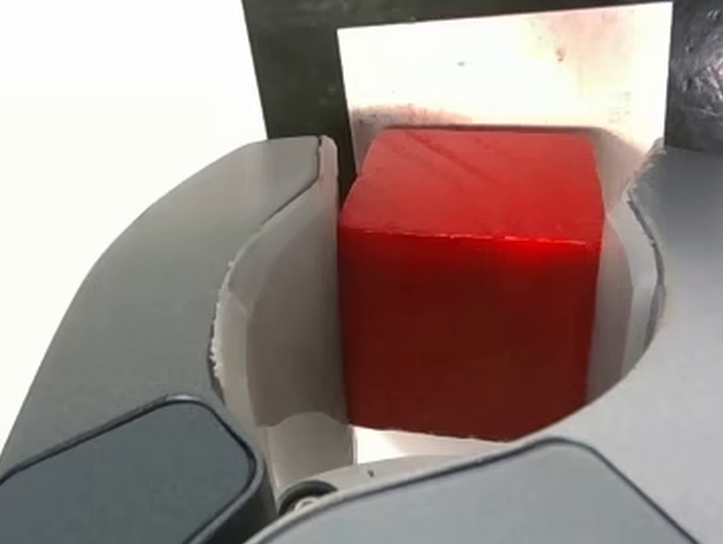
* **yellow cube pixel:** not found
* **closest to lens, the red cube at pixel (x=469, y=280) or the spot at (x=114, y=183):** red cube at pixel (x=469, y=280)
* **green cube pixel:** no green cube in view
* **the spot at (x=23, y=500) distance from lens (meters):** 0.07
